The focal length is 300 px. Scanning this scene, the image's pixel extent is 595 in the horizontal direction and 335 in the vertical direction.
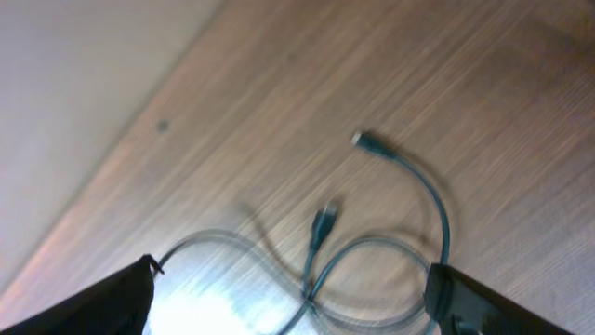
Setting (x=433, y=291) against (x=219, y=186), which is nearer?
(x=433, y=291)

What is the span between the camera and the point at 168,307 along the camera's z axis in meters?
0.348

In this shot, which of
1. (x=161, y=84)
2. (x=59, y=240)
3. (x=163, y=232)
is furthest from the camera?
(x=59, y=240)

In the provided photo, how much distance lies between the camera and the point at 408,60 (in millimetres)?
287

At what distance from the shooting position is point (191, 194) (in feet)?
1.165

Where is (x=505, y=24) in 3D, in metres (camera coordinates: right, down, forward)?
(0.186, -0.125, 0.263)

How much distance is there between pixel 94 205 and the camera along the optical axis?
0.407 meters

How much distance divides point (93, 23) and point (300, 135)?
0.240 meters

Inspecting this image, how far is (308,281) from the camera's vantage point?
0.972ft

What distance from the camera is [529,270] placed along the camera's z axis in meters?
0.237

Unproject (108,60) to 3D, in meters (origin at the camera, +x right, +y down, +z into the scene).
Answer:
(-0.212, -0.122, 0.340)

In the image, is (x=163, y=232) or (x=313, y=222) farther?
(x=163, y=232)

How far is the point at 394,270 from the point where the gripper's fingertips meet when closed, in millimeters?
206

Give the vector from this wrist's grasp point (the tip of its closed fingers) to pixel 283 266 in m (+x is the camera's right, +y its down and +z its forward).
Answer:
(-0.011, 0.067, 0.212)

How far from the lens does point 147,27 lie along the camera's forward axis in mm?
345

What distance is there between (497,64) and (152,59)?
1.242 feet

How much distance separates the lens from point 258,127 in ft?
1.097

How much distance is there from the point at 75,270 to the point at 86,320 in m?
0.437

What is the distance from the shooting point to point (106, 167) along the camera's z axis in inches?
16.01

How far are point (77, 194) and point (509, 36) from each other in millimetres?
538

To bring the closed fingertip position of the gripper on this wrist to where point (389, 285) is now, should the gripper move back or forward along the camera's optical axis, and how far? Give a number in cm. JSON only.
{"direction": "forward", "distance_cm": 17.6}

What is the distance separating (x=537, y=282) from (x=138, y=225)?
0.412m

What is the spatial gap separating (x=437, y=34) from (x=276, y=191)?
21.7 cm

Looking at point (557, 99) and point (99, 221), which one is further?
point (99, 221)

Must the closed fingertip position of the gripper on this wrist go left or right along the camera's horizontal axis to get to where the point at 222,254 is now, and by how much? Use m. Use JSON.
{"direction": "left", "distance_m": 0.079}

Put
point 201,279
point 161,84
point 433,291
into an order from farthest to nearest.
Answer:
point 161,84
point 201,279
point 433,291

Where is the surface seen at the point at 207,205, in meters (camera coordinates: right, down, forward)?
(-0.099, 0.044, 0.346)
